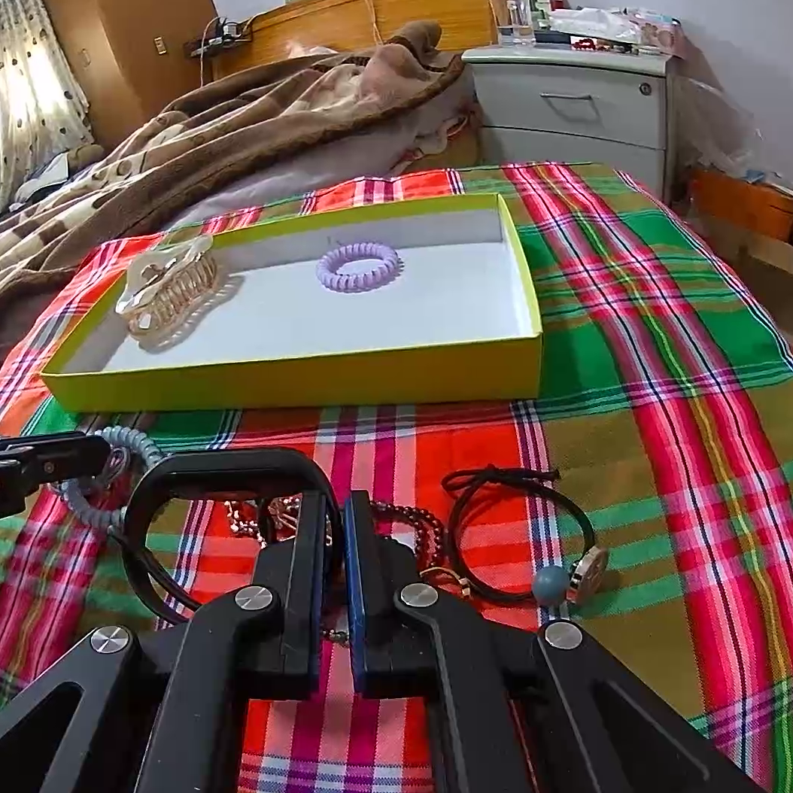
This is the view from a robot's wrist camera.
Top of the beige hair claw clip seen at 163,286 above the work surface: 3.4 centimeters
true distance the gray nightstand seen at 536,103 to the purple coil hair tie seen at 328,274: 72.5 centimeters
